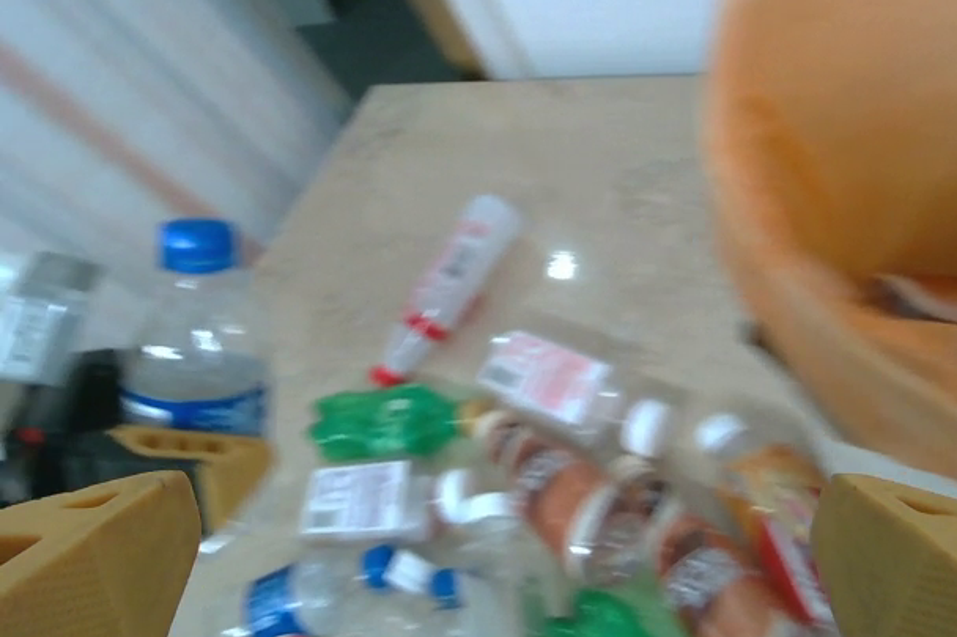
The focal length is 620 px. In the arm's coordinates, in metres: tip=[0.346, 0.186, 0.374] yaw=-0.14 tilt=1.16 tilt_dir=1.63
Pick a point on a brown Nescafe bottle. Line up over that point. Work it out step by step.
Brown Nescafe bottle: at (578, 511)
Spot straight below the gripper: below the image
Error right in the image ≈ -0.076 m
Error up in the image ≈ 0.083 m
Image right, in the arm's axes = (cos(yaw), sin(yaw)) = (cos(-0.14), sin(-0.14)) = (0.990, -0.140)
Image up, in the arm's axes = (-sin(yaw), cos(yaw)) = (0.140, 0.990)
Move = error right × image right + error up × image up = -0.076 × (0.990, -0.140) + 0.083 × (0.140, 0.990) = (-0.064, 0.093) m
Target = tip + move = (0.346, 0.186) + (-0.064, 0.093) = (0.282, 0.279) m
Length of the move = √((-0.064)² + 0.093²) = 0.113 m
Lined up already (within 0.02 m)? 0.113 ≥ 0.02, so no
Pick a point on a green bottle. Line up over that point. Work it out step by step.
Green bottle: at (403, 420)
Spot straight below the gripper: below the image
Error right in the image ≈ -0.235 m
Error up in the image ≈ 0.186 m
Image right, in the arm's axes = (cos(yaw), sin(yaw)) = (cos(-0.14), sin(-0.14)) = (0.990, -0.140)
Image up, in the arm's axes = (-sin(yaw), cos(yaw)) = (0.140, 0.990)
Move = error right × image right + error up × image up = -0.235 × (0.990, -0.140) + 0.186 × (0.140, 0.990) = (-0.207, 0.217) m
Target = tip + move = (0.346, 0.186) + (-0.207, 0.217) = (0.139, 0.403) m
Length of the move = √((-0.207)² + 0.217²) = 0.300 m
Lined up already (within 0.02 m)? 0.300 ≥ 0.02, so no
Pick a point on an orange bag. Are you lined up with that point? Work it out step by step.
Orange bag: at (858, 101)
Spot straight below the gripper: below the image
Error right in the image ≈ 0.118 m
Error up in the image ≈ 0.222 m
Image right, in the arm's axes = (cos(yaw), sin(yaw)) = (cos(-0.14), sin(-0.14)) = (0.990, -0.140)
Image up, in the arm's axes = (-sin(yaw), cos(yaw)) = (0.140, 0.990)
Move = error right × image right + error up × image up = 0.118 × (0.990, -0.140) + 0.222 × (0.140, 0.990) = (0.148, 0.203) m
Target = tip + move = (0.346, 0.186) + (0.148, 0.203) = (0.494, 0.389) m
Length of the move = √(0.148² + 0.203²) = 0.251 m
Lined up (within 0.02 m)? 0.251 ≥ 0.02, so no
